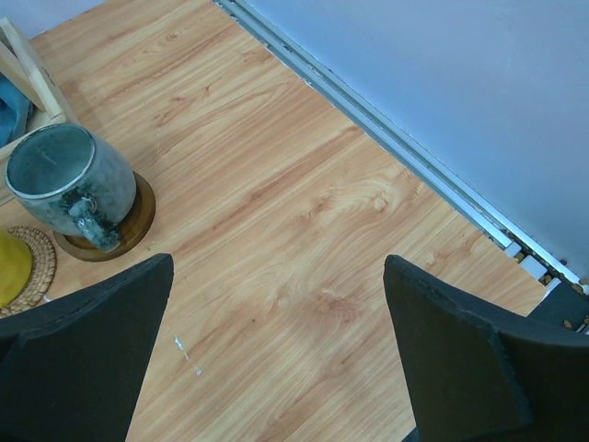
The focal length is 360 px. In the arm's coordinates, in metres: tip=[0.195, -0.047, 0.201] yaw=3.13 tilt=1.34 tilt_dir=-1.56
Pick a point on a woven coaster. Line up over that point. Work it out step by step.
Woven coaster: pixel (38, 241)
Going straight down, the gripper lands at: (301, 337)
Gap right in the image ~ -0.281 m
Gap up in the image ~ 0.098 m
Image right, in the arm's axes = (cos(yaw), sin(yaw)) = (cos(3.13), sin(3.13)) = (-1.000, 0.012)
Image up, in the arm's axes = (-sin(yaw), cos(yaw)) = (-0.012, -1.000)
Move = gap right * image right + gap up * image up = -0.281 * (-1.000, 0.012) + 0.098 * (-0.012, -1.000) = (0.280, -0.101) m
Goal = tip + move = (0.195, -0.047) + (0.280, -0.101) = (0.475, -0.148) m
Distance to move = sqrt(0.280**2 + (-0.101)**2) = 0.298 m
Already lined up (within 0.02 m)? 0.298 >= 0.02, so no
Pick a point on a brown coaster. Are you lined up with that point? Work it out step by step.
Brown coaster: pixel (133, 227)
Going straight down, the gripper lands at: (301, 337)
Gap right in the image ~ -0.173 m
Gap up in the image ~ 0.108 m
Image right, in the arm's axes = (cos(yaw), sin(yaw)) = (cos(3.13), sin(3.13)) = (-1.000, 0.012)
Image up, in the arm's axes = (-sin(yaw), cos(yaw)) = (-0.012, -1.000)
Move = gap right * image right + gap up * image up = -0.173 * (-1.000, 0.012) + 0.108 * (-0.012, -1.000) = (0.172, -0.110) m
Goal = tip + move = (0.195, -0.047) + (0.172, -0.110) = (0.367, -0.157) m
Distance to move = sqrt(0.172**2 + (-0.110)**2) = 0.204 m
Lined up (within 0.02 m)? 0.204 >= 0.02, so no
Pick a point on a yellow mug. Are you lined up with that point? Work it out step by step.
Yellow mug: pixel (15, 253)
Going straight down, the gripper lands at: (301, 337)
Gap right in the image ~ -0.273 m
Gap up in the image ~ 0.072 m
Image right, in the arm's axes = (cos(yaw), sin(yaw)) = (cos(3.13), sin(3.13)) = (-1.000, 0.012)
Image up, in the arm's axes = (-sin(yaw), cos(yaw)) = (-0.012, -1.000)
Move = gap right * image right + gap up * image up = -0.273 * (-1.000, 0.012) + 0.072 * (-0.012, -1.000) = (0.272, -0.075) m
Goal = tip + move = (0.195, -0.047) + (0.272, -0.075) = (0.467, -0.122) m
Distance to move = sqrt(0.272**2 + (-0.075)**2) = 0.282 m
Lined up (within 0.02 m)? 0.282 >= 0.02, so no
